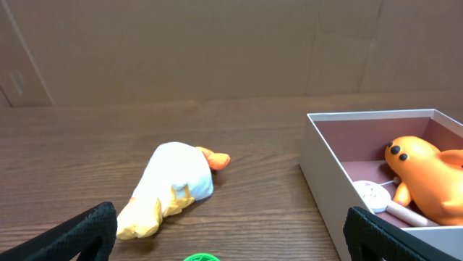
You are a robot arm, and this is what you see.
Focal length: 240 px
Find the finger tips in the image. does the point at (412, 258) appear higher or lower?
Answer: The point at (412, 258) is lower in the image.
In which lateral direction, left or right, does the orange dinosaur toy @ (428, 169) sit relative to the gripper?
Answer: My answer: right.
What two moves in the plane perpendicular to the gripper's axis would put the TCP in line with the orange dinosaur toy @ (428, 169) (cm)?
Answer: Go 23.8 cm to the right and 9.3 cm down.
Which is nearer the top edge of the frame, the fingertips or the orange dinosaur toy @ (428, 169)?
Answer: The orange dinosaur toy @ (428, 169) is nearer the top of the frame than the fingertips.
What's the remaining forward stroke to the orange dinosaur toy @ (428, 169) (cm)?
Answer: About 16.3 cm.
